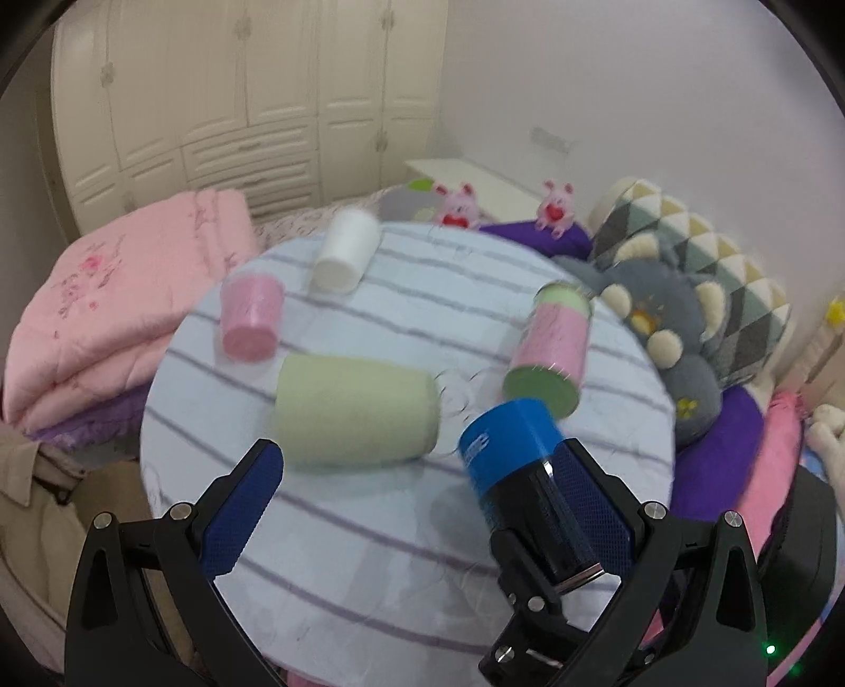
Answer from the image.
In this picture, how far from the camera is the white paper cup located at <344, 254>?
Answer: around 328 millimetres
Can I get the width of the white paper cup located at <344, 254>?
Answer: around 58 millimetres
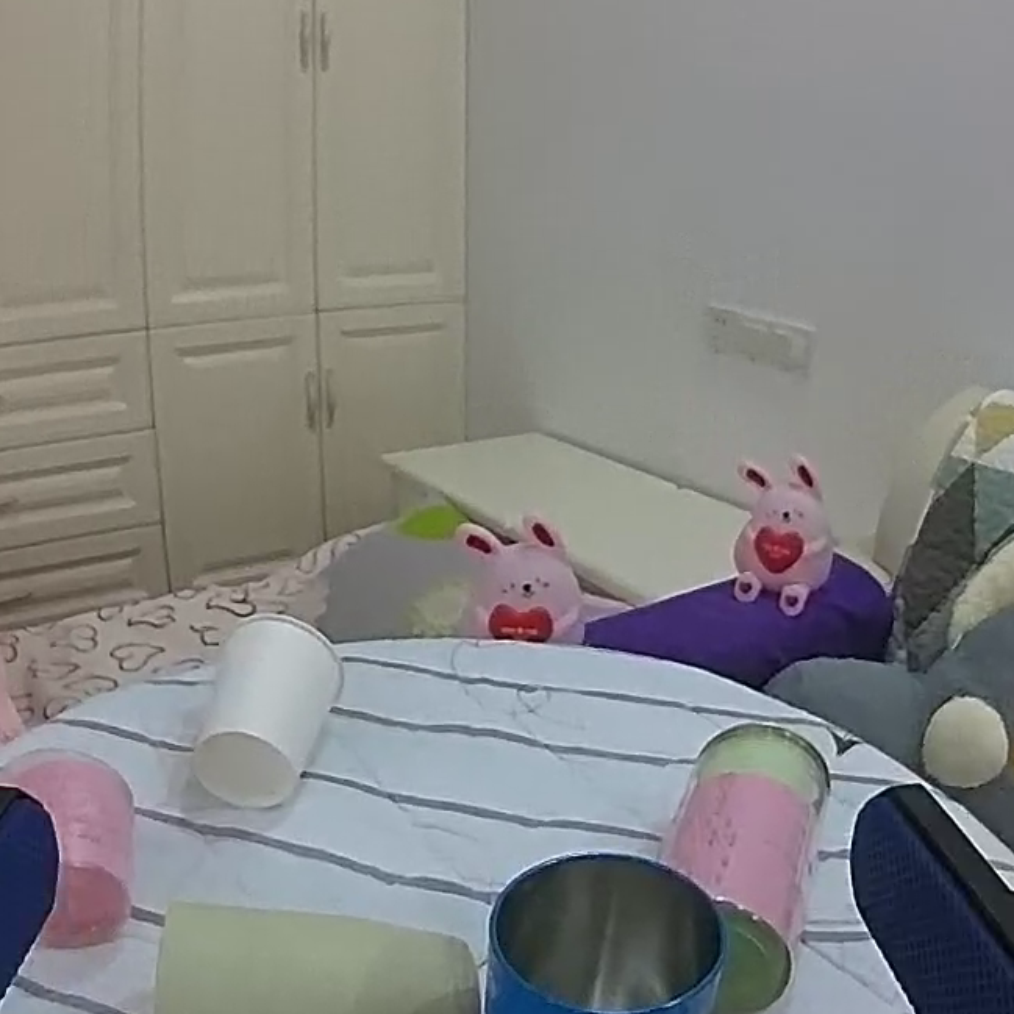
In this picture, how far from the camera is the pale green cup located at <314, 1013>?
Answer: around 267 millimetres
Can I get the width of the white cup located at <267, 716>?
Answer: around 59 millimetres
